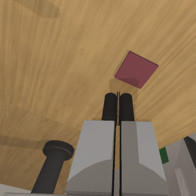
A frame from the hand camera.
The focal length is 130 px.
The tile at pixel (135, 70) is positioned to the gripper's right.
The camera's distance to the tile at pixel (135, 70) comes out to 22 centimetres.
